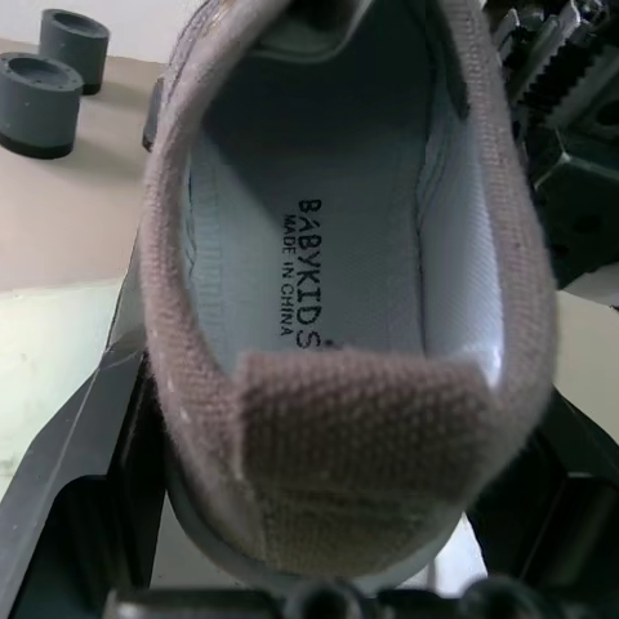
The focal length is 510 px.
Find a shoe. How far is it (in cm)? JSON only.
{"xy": [351, 289], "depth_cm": 10.4}
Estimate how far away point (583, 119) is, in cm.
10.3
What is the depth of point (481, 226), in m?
0.062
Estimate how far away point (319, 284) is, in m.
0.106
